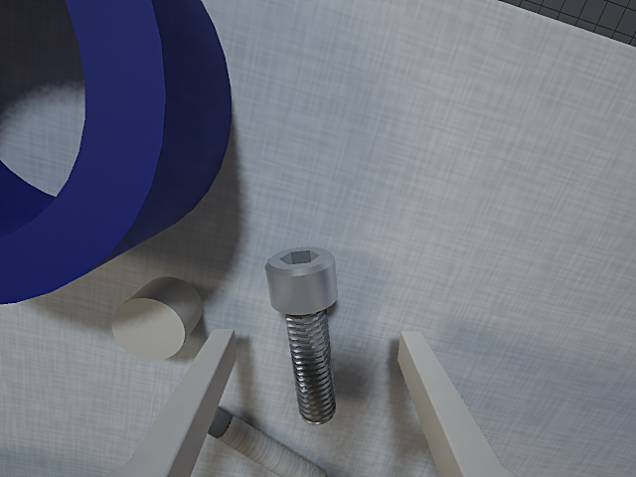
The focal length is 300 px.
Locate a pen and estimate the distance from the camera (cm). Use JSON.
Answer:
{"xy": [259, 447], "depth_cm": 13.7}

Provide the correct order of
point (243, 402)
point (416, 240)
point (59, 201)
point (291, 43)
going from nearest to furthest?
1. point (59, 201)
2. point (291, 43)
3. point (416, 240)
4. point (243, 402)

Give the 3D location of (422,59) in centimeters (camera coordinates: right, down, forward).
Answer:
(3.4, -5.9, 9.9)

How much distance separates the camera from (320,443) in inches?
5.85

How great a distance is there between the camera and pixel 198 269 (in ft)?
0.396

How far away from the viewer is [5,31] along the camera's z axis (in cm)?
9.6

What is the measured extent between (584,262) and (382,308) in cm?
8.3

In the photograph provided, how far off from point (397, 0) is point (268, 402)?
0.165 meters

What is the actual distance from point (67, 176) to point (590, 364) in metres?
0.230

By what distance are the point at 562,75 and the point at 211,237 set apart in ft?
0.445

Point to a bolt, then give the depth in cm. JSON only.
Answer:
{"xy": [307, 330], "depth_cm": 10.8}

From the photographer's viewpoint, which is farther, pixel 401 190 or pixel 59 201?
pixel 401 190

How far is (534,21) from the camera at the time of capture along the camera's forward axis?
0.315ft

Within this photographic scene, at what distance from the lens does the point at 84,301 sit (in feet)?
0.408

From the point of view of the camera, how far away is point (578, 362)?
0.444 feet

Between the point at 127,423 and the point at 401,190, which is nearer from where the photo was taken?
the point at 401,190

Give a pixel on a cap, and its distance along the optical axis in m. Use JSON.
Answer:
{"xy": [157, 318], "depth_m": 0.106}

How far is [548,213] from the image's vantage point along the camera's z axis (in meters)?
0.115

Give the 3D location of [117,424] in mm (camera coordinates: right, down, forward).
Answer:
(-96, 89, 144)

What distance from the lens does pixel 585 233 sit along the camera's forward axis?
0.117 m
